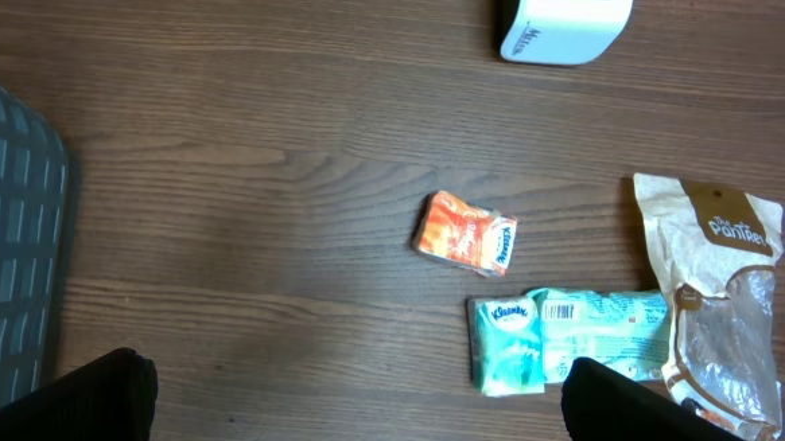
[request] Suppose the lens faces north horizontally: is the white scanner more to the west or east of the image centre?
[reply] east
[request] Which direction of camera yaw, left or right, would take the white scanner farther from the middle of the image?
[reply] left
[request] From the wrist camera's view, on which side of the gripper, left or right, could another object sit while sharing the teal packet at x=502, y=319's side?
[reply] right
